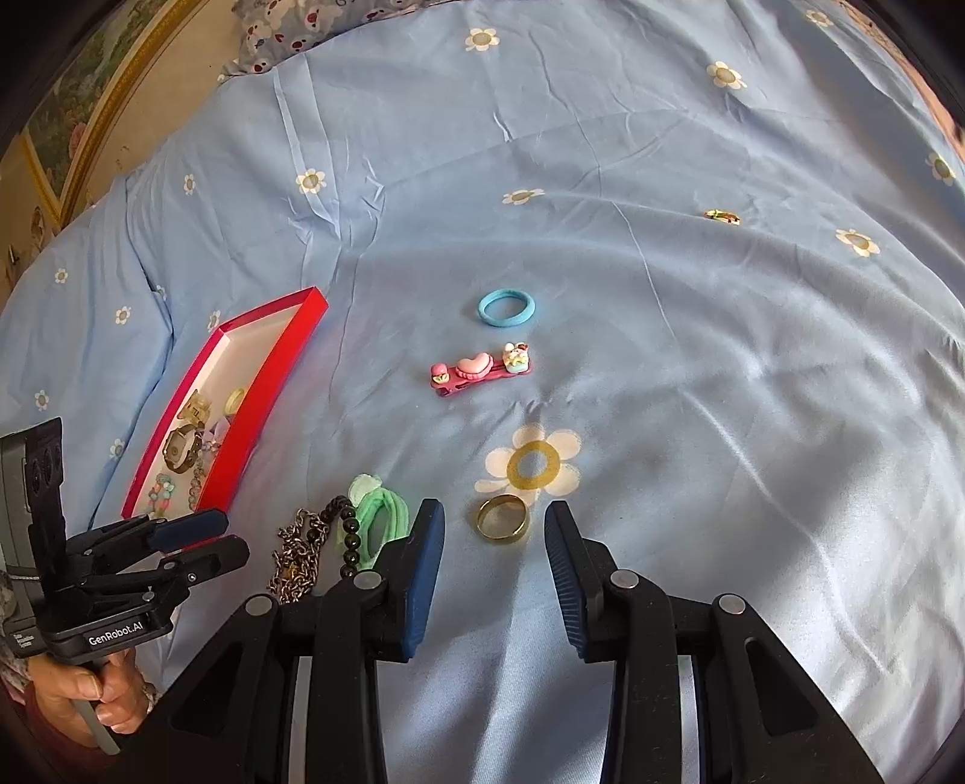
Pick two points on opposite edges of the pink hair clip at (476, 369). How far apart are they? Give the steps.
Actual size ≈ 5.8 cm
Edges: (430, 382), (528, 355)
Size in the image = √((528 - 430)² + (382 - 355)²) = 102 px
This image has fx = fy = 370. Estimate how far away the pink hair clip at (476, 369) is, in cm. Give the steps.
Distance = focal length × actual size / size in the image = 370 × 5.8 / 102 = 21.0 cm
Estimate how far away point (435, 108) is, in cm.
37.3
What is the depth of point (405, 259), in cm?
33.7
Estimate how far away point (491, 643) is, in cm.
11.5
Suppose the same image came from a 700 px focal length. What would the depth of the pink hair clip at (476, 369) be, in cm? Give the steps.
Distance = focal length × actual size / size in the image = 700 × 5.8 / 102 = 39.8 cm
